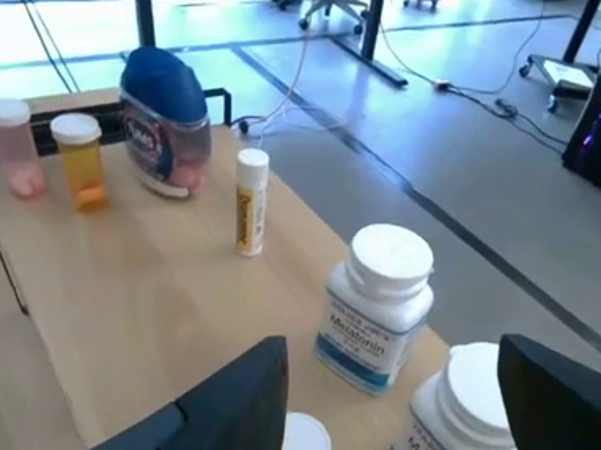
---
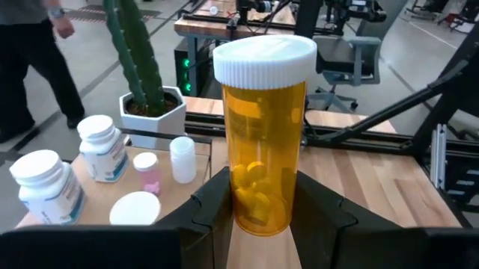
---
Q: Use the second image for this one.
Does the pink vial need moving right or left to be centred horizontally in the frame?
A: right
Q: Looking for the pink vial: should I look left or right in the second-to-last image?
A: left
